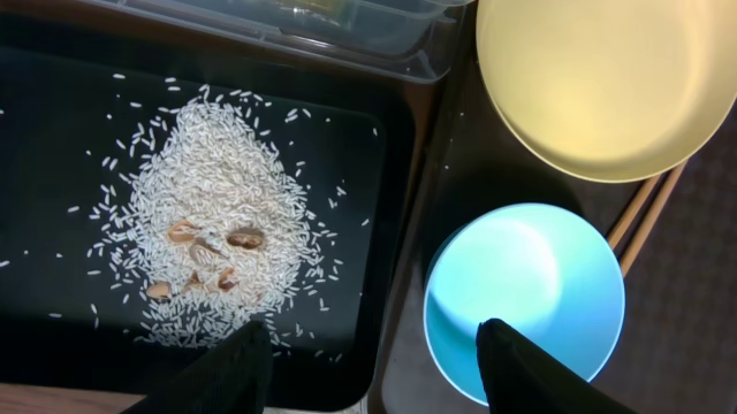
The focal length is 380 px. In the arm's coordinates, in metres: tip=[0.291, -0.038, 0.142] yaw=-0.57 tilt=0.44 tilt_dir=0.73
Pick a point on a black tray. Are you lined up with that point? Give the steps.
Black tray: pixel (60, 59)
Going straight down, the gripper lands at: (340, 251)
Gap right in the picture ≈ -0.168 m
Gap up in the picture ≈ 0.116 m
Picture right, in the arm's axes = (cos(yaw), sin(yaw)) = (cos(-0.57), sin(-0.57)) = (0.842, -0.540)
Picture up, in the arm's axes = (-sin(yaw), cos(yaw)) = (0.540, 0.842)
Move = gap right · picture right + gap up · picture up = -0.168 · (0.842, -0.540) + 0.116 · (0.540, 0.842) = (-0.079, 0.188) m
New position = tip + move = (0.291, -0.038) + (-0.079, 0.188) = (0.212, 0.150) m
Distance to move = √((-0.079)² + 0.188²) = 0.204 m
Lined up (within 0.02 m)? 0.204 ≥ 0.02, so no
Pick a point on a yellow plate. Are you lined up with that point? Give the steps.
Yellow plate: pixel (610, 70)
Going straight down, the gripper lands at: (340, 251)
Gap right in the picture ≈ 0.182 m
Gap up in the picture ≈ 0.125 m
Picture right, in the arm's axes = (cos(yaw), sin(yaw)) = (cos(-0.57), sin(-0.57)) = (0.842, -0.540)
Picture up, in the arm's axes = (-sin(yaw), cos(yaw)) = (0.540, 0.842)
Move = gap right · picture right + gap up · picture up = 0.182 · (0.842, -0.540) + 0.125 · (0.540, 0.842) = (0.221, 0.007) m
New position = tip + move = (0.291, -0.038) + (0.221, 0.007) = (0.512, -0.031) m
Distance to move = √(0.221² + 0.007²) = 0.221 m
Lined up (within 0.02 m)? 0.221 ≥ 0.02, so no
